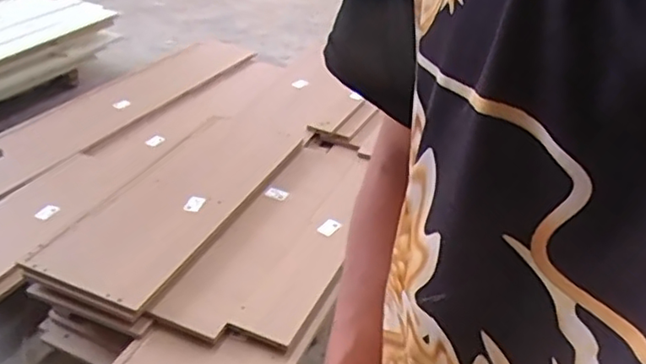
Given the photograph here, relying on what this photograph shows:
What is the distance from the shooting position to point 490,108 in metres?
0.231

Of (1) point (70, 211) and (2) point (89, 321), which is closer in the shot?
(2) point (89, 321)

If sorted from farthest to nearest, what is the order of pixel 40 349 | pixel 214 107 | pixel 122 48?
pixel 122 48 > pixel 214 107 > pixel 40 349

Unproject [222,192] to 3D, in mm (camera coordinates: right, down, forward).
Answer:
(-270, 29, 1608)

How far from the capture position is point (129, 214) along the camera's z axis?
1509 mm

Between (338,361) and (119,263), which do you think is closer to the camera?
(338,361)

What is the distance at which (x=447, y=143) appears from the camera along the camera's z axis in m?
0.264

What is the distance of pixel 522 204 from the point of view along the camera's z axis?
0.235 metres

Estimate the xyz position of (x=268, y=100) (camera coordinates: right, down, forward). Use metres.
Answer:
(-0.177, -0.266, 1.967)

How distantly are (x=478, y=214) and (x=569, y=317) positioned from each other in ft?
0.172

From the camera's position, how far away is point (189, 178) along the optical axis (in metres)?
1.632

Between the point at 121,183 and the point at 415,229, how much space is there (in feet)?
4.715

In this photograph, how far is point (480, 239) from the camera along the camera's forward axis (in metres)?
0.251

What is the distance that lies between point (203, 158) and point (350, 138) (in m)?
0.460

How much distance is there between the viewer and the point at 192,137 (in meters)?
1.817

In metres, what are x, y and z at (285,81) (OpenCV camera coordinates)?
(-0.129, -0.350, 2.083)

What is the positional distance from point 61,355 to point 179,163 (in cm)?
57.4

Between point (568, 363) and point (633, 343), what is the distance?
0.037 metres

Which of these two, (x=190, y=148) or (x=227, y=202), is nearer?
(x=227, y=202)

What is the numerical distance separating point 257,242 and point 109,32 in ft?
5.515

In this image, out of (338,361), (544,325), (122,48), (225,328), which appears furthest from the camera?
(122,48)

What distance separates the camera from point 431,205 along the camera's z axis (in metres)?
0.280

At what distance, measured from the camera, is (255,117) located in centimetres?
188.9
